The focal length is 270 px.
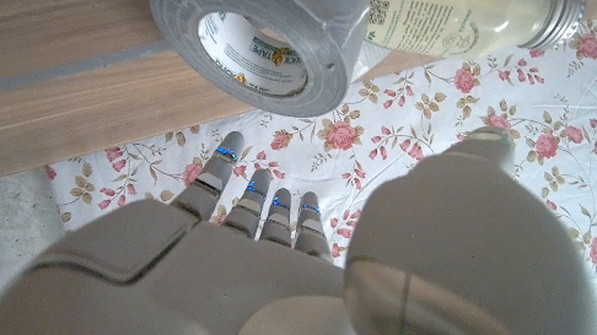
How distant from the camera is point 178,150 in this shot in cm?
53.7

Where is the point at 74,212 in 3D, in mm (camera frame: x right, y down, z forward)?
(-428, 81, 507)

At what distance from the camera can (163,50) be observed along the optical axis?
282 mm

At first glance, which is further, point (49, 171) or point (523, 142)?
point (523, 142)

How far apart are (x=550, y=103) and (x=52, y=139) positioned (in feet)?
3.06

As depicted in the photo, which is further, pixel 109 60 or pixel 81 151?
pixel 81 151

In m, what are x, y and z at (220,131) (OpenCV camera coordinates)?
(-0.157, -0.065, 0.547)

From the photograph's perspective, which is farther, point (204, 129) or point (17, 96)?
point (204, 129)

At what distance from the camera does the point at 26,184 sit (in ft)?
1.69

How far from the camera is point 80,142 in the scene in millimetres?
438

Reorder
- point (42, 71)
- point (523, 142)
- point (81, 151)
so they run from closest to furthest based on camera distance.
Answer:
point (42, 71) → point (81, 151) → point (523, 142)

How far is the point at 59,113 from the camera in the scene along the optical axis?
0.34 metres

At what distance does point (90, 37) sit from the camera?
0.23m

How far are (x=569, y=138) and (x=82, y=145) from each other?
951mm

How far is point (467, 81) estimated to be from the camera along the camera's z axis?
0.59m

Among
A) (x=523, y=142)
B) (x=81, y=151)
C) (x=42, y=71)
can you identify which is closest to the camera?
(x=42, y=71)

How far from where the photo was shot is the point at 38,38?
21.8 centimetres

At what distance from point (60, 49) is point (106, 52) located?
34 millimetres

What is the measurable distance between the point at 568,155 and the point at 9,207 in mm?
1115

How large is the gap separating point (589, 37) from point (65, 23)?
3.114 ft

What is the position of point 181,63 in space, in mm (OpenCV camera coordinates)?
(-133, -109, 311)

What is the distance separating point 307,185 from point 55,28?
0.42 m

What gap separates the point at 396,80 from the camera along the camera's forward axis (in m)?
0.58
